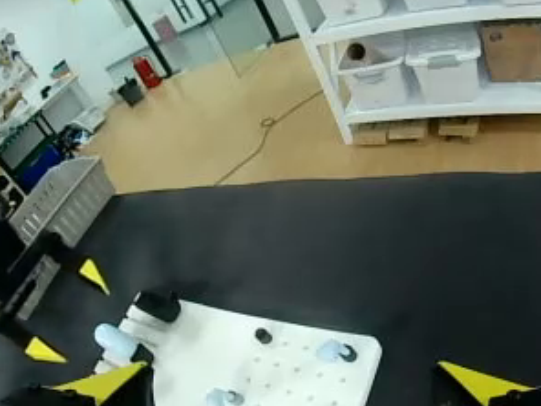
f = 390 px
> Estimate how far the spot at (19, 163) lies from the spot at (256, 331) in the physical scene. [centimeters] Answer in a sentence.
It's about 380 cm.
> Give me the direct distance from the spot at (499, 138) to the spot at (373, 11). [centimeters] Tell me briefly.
About 74 cm apart.
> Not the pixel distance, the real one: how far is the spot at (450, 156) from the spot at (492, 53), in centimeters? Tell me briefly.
Estimated: 48 cm.
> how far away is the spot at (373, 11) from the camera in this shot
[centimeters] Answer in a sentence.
It's 133 cm away.
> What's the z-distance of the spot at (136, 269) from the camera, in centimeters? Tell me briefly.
Roughly 50 cm.
